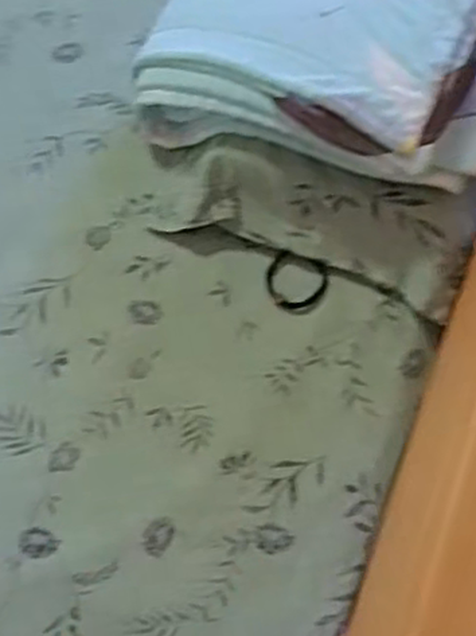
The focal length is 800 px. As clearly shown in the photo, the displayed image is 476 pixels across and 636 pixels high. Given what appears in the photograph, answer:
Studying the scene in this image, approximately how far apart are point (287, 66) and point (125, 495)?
1.604 feet

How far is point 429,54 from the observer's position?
0.831m

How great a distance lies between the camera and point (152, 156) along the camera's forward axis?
1020 mm

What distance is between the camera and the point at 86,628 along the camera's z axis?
0.827 meters

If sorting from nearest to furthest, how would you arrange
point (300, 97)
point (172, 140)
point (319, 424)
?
1. point (300, 97)
2. point (319, 424)
3. point (172, 140)

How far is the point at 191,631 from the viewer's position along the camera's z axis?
0.828 metres

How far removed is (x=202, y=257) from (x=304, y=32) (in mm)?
286

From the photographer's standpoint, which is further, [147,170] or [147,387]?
[147,170]

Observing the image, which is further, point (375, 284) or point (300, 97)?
point (375, 284)

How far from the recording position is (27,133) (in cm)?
102.3

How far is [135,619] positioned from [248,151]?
51.8 centimetres

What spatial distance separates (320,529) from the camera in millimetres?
864

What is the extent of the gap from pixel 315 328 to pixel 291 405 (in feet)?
0.311

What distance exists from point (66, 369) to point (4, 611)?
0.262 m

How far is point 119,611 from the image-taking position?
0.832 m

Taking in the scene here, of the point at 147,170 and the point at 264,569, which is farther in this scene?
the point at 147,170

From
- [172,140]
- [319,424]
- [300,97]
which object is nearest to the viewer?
[300,97]

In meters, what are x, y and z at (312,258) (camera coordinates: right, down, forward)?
(0.089, -0.071, 0.951)

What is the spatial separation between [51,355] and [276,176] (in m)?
0.329

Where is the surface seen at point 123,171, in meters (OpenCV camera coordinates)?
(-0.146, -0.186, 1.013)

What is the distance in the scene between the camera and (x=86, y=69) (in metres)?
1.058

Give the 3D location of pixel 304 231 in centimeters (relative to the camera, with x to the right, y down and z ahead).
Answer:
(7.8, -10.1, 93.6)

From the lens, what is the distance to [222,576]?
843mm
